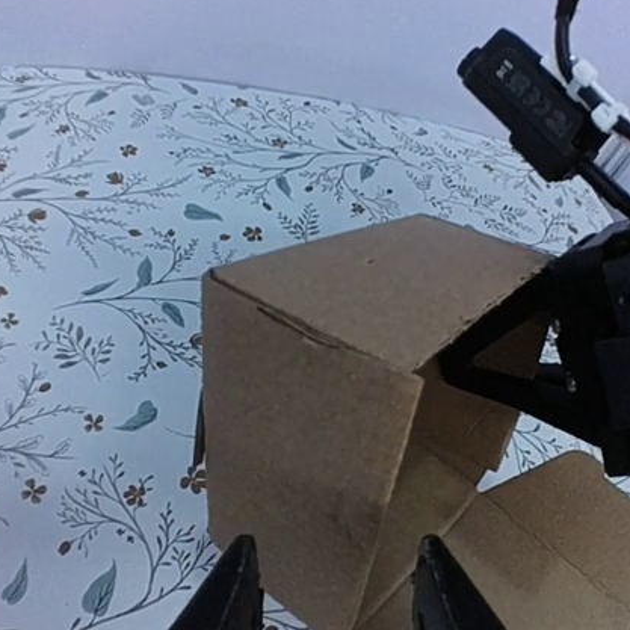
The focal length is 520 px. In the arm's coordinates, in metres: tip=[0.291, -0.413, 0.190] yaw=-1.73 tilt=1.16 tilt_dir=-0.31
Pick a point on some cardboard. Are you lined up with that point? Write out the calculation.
Cardboard: pixel (346, 453)
Going straight down, the gripper lands at: (218, 616)
Error right in the image ≈ 0.001 m
Error up in the image ≈ 0.024 m
Image right, in the arm's axes = (cos(yaw), sin(yaw)) = (cos(-1.73), sin(-1.73)) = (-0.159, -0.987)
Image up, in the arm's axes = (-sin(yaw), cos(yaw)) = (0.987, -0.159)
Move = error right · image right + error up · image up = 0.001 · (-0.159, -0.987) + 0.024 · (0.987, -0.159) = (0.024, -0.005) m
Target = tip + move = (0.291, -0.413) + (0.024, -0.005) = (0.315, -0.418) m
Distance to move = √(0.024² + (-0.005)²) = 0.025 m
Lined up (within 0.02 m)? 0.025 ≥ 0.02, so no
